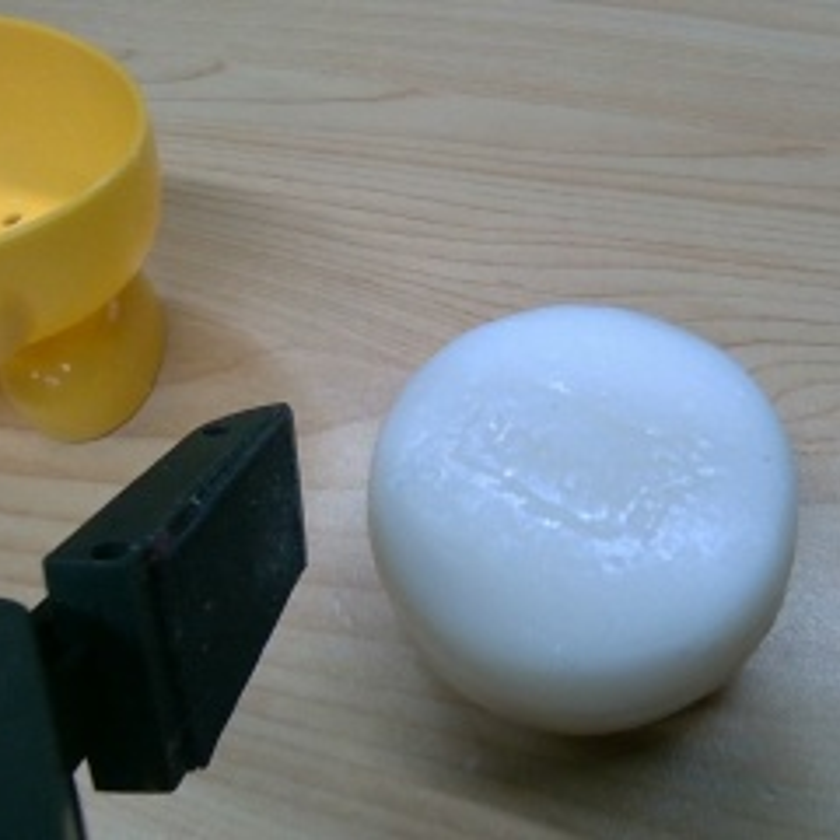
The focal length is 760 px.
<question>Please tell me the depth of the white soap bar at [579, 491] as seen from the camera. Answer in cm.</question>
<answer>10.7 centimeters.</answer>
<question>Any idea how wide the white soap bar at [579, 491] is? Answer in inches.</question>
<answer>Around 2.3 inches across.</answer>
